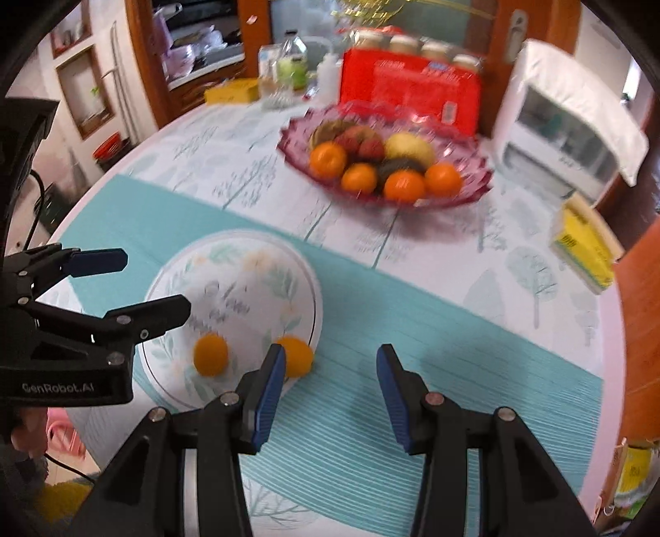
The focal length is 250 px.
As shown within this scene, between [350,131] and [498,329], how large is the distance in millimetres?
299

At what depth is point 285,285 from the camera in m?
0.246

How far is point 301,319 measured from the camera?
22.8 cm

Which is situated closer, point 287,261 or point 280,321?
point 280,321

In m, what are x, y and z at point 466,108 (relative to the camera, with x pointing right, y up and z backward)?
(0.265, 0.344, -0.349)

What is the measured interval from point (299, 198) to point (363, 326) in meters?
0.185

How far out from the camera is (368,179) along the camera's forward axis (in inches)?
9.90

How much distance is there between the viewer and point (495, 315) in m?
0.228

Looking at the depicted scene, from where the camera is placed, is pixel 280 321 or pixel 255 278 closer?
pixel 280 321

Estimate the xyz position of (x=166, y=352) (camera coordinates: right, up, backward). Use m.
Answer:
(-0.164, -0.068, -0.206)

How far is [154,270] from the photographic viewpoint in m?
0.253

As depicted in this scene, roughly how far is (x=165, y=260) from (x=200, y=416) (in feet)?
0.867

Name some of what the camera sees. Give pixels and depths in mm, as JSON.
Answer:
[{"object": "pink fruit bowl", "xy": [474, 181], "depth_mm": 257}]

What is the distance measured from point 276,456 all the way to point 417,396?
5.96 inches

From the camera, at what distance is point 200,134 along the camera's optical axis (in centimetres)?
43.4

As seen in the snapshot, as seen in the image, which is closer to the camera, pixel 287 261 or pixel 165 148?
pixel 287 261

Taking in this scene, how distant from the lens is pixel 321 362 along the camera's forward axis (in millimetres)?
208

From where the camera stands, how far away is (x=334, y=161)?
0.247 m
